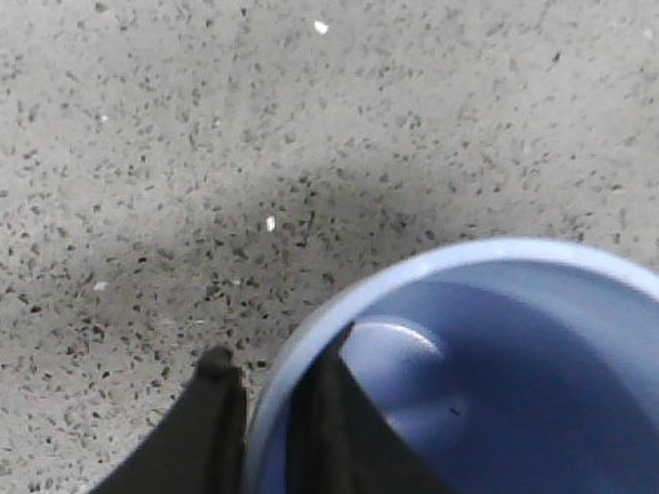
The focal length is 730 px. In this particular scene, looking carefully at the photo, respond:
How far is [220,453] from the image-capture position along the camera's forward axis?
90 mm

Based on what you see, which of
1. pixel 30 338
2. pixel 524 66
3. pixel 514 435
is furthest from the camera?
pixel 524 66

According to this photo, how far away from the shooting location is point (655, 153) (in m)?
0.221

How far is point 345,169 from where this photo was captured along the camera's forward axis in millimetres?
211

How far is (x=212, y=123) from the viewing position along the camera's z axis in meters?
0.208

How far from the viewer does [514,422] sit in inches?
6.78

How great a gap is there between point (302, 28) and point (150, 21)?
44 millimetres

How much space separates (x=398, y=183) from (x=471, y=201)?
2.2 centimetres

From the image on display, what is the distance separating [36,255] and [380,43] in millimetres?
117

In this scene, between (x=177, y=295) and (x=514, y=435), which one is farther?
(x=177, y=295)

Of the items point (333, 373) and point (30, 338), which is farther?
point (30, 338)

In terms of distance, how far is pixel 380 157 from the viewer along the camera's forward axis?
0.697 ft

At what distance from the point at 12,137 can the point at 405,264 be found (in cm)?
13.8

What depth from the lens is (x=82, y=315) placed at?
0.199 m

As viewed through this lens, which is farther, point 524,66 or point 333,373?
point 524,66

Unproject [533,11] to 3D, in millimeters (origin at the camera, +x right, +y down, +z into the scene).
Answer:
(60, -70, 222)

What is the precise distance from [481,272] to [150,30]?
124mm

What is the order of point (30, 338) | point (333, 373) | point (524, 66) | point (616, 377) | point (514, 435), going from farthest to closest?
1. point (524, 66)
2. point (30, 338)
3. point (514, 435)
4. point (616, 377)
5. point (333, 373)

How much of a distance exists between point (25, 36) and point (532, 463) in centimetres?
17.5

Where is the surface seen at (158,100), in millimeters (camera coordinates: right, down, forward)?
(-50, -42, 207)

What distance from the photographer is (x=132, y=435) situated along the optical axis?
0.198m

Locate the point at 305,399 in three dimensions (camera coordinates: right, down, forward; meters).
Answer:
(-0.004, 0.023, 0.108)

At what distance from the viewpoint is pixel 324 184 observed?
0.689 ft
